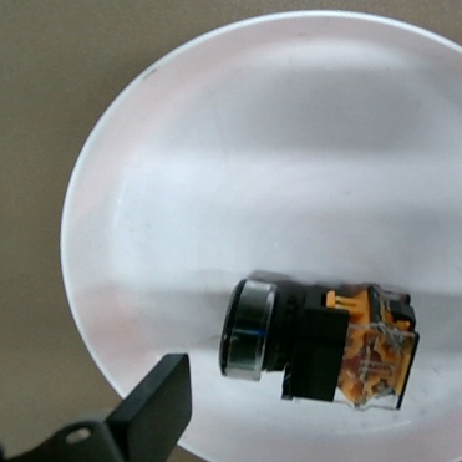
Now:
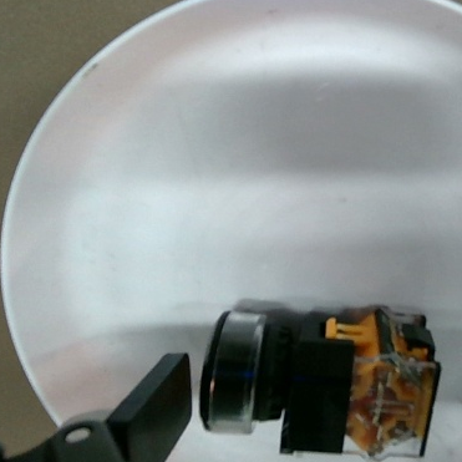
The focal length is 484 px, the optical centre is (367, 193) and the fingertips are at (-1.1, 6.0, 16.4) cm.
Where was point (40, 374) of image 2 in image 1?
[83, 319]
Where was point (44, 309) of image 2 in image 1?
[90, 266]
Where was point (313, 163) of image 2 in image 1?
[324, 161]
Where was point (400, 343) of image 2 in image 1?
[387, 315]
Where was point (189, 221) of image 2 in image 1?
[216, 201]
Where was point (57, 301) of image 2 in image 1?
[101, 261]
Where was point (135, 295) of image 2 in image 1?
[165, 260]
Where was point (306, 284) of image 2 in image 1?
[311, 261]
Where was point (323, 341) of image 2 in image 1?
[324, 309]
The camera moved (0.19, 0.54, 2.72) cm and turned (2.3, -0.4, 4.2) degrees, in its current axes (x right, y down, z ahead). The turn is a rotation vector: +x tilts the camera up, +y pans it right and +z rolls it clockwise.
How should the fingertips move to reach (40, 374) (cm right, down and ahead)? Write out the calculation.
Match in image 1: (83, 319)
Lens distortion: small
Without the rotation = (83, 319) rotated by (-2.3, 0.4, -4.2) degrees = (95, 360)
Parallax in x = 95 - 40 = 55 px
Pixels from centre = 95 - 367 = -272 px
Depth = (focal length × move right - pixels from centre × move ahead) / parallax = (484 × 0.19 - (-272) × 2.72) / 55 = (91.96 - (-739.84)) / 55 = 831.8 / 55 = 15.1 cm
Right of the camera ≈ -10.4 cm
Down from the camera ≈ 5.7 cm
From the fingertips = (right, down, depth) - fingertips = (-10.4, 5.7, 15.1) - (-1.1, 6.0, 16.4) = (-9.3, -0.3, -1.3) cm
Between the fingers? no
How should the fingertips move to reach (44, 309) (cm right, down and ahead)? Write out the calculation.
Match in image 1: (90, 266)
Lens distortion: small
Without the rotation = (90, 266) rotated by (-2.3, 0.4, -4.2) degrees = (99, 306)
Parallax in x = 99 - 44 = 55 px
Pixels from centre = 99 - 367 = -268 px
Depth = (focal length × move right - pixels from centre × move ahead) / parallax = (484 × 0.19 - (-268) × 2.72) / 55 = (91.96 - (-728.96)) / 55 = 820.92 / 55 = 14.9 cm
Right of the camera ≈ -10.1 cm
Down from the camera ≈ 3.6 cm
From the fingertips = (right, down, depth) - fingertips = (-10.1, 3.6, 14.9) - (-1.1, 6.0, 16.4) = (-9.0, -2.4, -1.5) cm
Between the fingers? no
